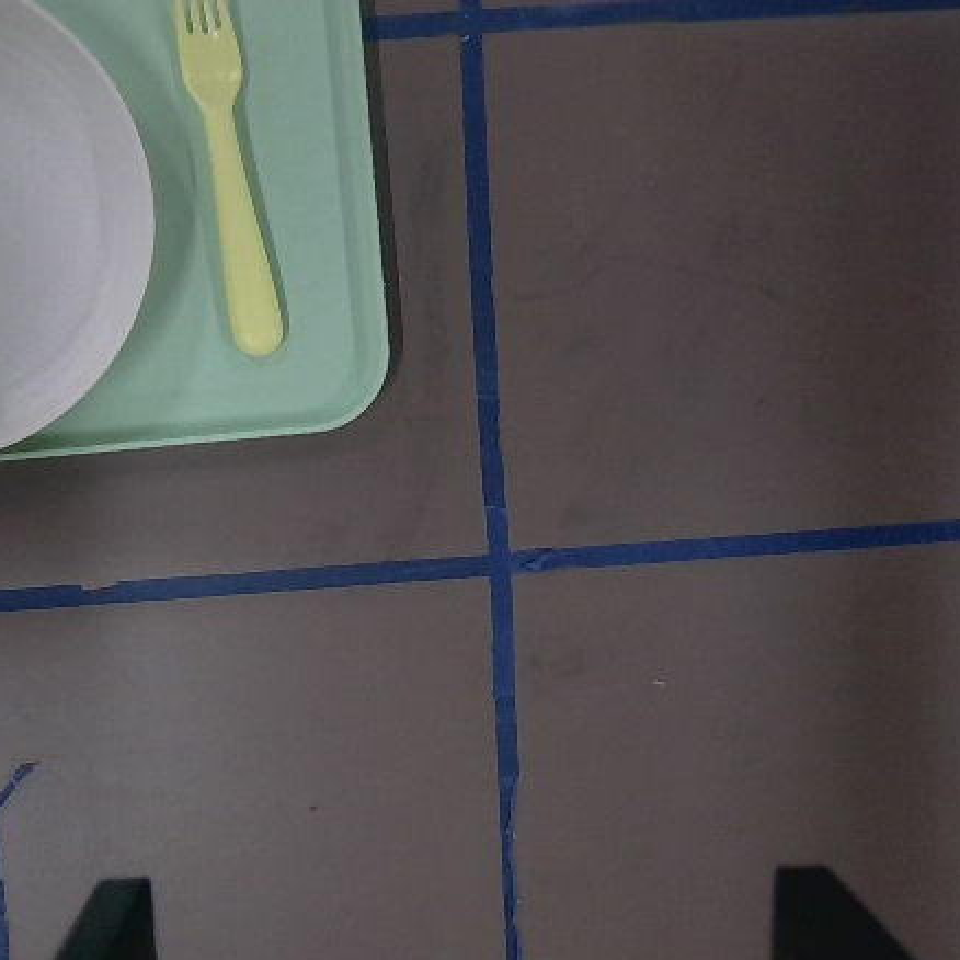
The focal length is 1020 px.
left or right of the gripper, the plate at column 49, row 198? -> Left
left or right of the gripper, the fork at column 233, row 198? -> Left
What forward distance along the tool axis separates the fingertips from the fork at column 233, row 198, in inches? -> 11.6 inches
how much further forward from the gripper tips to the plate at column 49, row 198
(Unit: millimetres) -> 293 millimetres
